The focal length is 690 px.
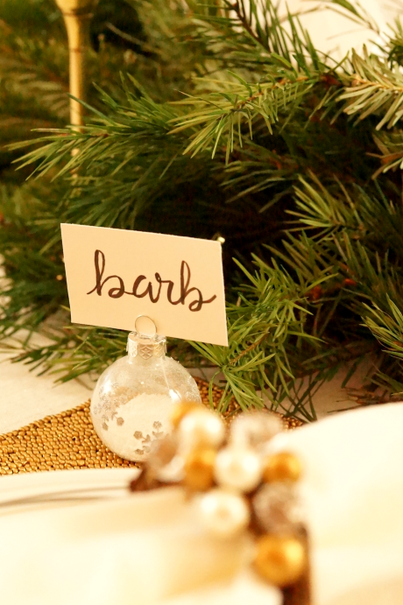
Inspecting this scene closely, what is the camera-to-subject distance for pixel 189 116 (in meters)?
0.38

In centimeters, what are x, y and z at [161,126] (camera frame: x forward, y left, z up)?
(41, 2, 10)

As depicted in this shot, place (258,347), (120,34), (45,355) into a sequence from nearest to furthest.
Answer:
(258,347)
(45,355)
(120,34)

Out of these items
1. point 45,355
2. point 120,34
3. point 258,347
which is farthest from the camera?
point 120,34

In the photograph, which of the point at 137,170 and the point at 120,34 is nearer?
the point at 137,170

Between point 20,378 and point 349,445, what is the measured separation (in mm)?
335

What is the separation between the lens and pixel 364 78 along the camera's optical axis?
0.40 meters

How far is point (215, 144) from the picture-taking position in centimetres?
36

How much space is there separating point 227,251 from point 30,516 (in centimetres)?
32

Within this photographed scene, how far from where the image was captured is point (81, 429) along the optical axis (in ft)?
1.37

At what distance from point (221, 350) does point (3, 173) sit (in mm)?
434

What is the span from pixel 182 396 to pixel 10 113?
1.28 feet

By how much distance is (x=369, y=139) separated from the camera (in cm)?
46

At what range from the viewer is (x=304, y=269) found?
402 millimetres

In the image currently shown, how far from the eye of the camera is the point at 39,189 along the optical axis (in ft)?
1.89

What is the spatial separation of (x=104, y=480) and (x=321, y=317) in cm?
25

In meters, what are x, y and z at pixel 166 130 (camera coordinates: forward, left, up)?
(0.41, 0.02, 0.10)

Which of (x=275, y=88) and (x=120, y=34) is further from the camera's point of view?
(x=120, y=34)

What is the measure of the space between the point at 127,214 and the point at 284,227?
12cm

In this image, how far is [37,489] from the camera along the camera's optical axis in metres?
0.23

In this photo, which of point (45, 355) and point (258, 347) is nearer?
point (258, 347)

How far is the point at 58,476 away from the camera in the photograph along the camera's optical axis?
245mm

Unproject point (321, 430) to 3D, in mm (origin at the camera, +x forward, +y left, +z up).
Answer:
(204, -35, -37)
